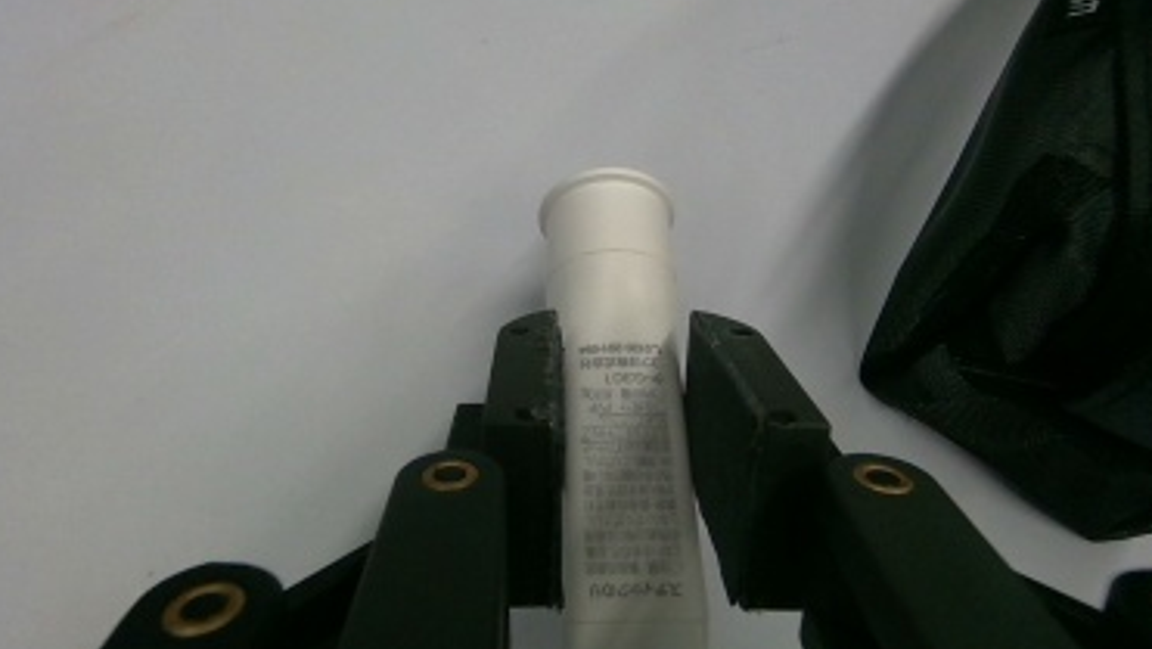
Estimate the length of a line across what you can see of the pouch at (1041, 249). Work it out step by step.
True span ≈ 9.4 cm
Opposite edges: (1041, 1), (1041, 507)
Span in pixels = 507 - 1 = 506 px
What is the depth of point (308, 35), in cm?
19.8
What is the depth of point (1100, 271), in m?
0.094
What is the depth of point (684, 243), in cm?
16.3
